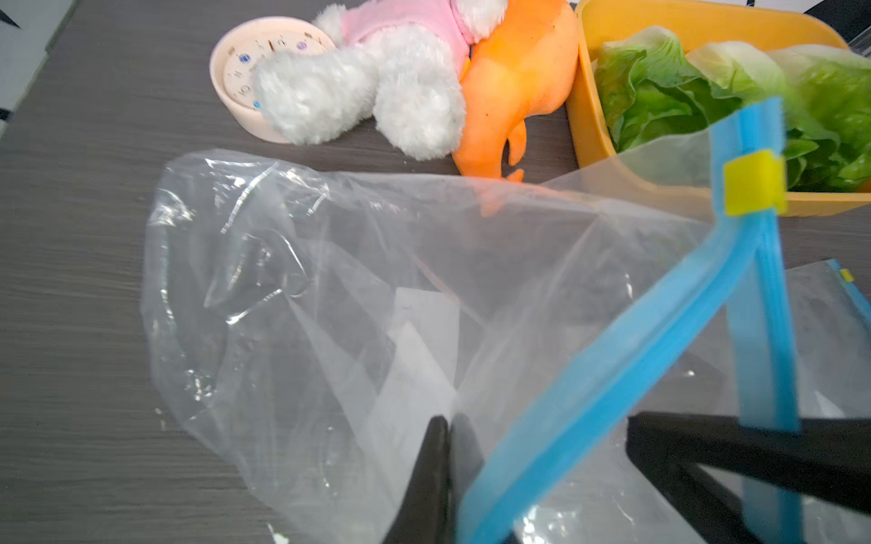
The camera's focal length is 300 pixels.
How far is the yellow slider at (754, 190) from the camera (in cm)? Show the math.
Actual span ~ 1.7 cm
Opposite edges: (753, 153), (755, 212)
Apparent span = sqrt((755 - 753)**2 + (212 - 153)**2) = 59 px
Depth = focal length * actual span / apparent span = 300 * 1.7 / 59 = 8.6 cm
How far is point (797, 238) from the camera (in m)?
0.36
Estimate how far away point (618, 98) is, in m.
0.27
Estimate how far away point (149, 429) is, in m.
0.23
